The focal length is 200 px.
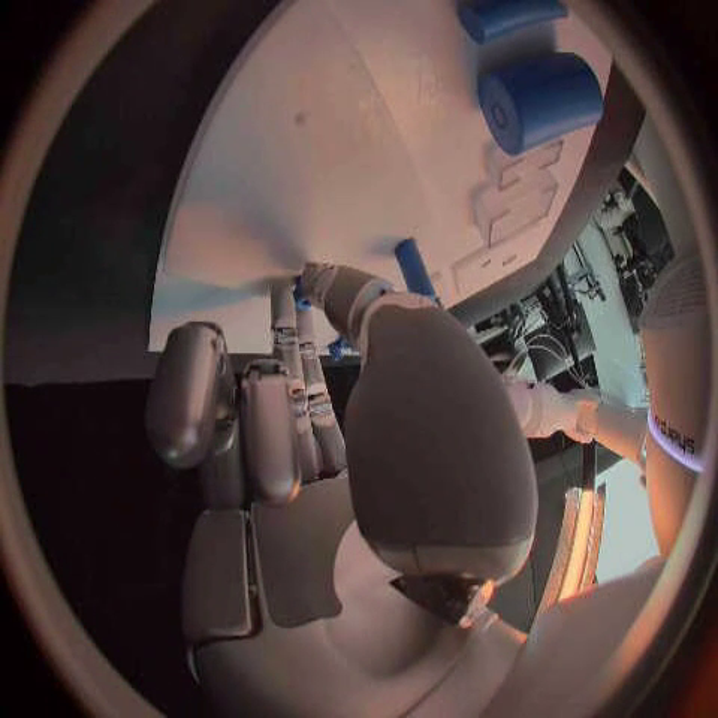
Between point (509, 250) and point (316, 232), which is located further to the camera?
point (509, 250)

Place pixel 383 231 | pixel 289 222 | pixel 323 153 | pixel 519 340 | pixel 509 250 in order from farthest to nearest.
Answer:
pixel 519 340 → pixel 509 250 → pixel 383 231 → pixel 289 222 → pixel 323 153

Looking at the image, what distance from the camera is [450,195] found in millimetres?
110

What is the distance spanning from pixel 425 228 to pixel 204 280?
15.3cm

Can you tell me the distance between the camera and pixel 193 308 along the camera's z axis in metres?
0.11

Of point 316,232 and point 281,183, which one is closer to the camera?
point 281,183

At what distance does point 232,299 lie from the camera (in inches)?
4.88

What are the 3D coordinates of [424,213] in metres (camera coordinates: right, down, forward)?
(0.047, -0.079, 0.120)

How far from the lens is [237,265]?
10.0 centimetres

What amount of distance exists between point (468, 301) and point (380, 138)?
374 mm

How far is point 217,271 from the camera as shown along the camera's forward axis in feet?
0.32

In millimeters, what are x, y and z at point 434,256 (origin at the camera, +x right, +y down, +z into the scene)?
(76, -77, 174)

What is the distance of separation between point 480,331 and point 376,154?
1751mm

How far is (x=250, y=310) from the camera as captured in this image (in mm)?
144

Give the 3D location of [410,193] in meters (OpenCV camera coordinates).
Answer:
(0.033, -0.078, 0.102)

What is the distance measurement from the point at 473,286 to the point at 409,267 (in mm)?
219

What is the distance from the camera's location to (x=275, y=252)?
0.11 meters

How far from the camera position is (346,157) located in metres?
0.07

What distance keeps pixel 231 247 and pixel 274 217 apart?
27 millimetres

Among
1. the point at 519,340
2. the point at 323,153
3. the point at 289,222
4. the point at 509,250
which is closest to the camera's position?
the point at 323,153

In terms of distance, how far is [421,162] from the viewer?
0.08 meters

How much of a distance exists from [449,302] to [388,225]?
24.0 centimetres

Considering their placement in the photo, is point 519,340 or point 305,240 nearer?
point 305,240
